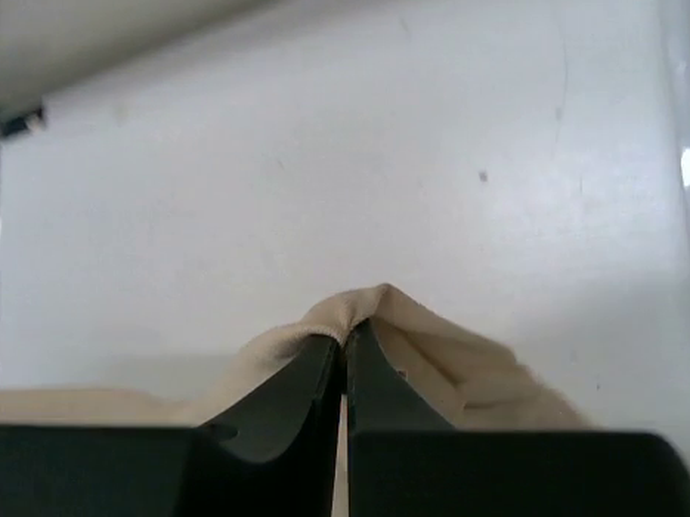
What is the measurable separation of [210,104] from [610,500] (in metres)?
0.62

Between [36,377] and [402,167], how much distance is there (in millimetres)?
570

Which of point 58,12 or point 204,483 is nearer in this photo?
point 204,483

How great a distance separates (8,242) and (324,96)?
0.54m

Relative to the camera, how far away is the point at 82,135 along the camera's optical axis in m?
0.73

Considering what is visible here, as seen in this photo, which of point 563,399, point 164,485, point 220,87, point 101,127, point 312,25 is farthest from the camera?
point 101,127

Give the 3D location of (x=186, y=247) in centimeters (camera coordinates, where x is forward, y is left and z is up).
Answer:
(61.9, 16.6, 1.2)

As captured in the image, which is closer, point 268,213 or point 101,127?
point 268,213

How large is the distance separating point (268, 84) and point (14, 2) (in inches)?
10.44

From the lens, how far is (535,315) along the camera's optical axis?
1.383 feet

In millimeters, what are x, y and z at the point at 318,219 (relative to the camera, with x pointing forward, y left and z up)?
(530, 24, 36)

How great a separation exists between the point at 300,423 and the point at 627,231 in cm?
37.4

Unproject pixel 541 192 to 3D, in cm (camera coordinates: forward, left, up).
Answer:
(42.4, -14.6, 4.9)

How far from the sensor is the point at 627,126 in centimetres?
39.4

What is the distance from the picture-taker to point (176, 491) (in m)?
0.03

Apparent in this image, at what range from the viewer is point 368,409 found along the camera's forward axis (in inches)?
3.29

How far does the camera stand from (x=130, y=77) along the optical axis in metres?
0.68

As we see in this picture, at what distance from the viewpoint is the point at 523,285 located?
1.402 feet

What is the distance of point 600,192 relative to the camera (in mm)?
401

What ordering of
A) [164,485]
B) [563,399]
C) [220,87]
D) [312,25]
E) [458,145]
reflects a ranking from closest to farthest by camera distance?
[164,485], [563,399], [458,145], [312,25], [220,87]

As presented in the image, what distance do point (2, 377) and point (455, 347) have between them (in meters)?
0.81

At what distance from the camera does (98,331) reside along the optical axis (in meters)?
0.69
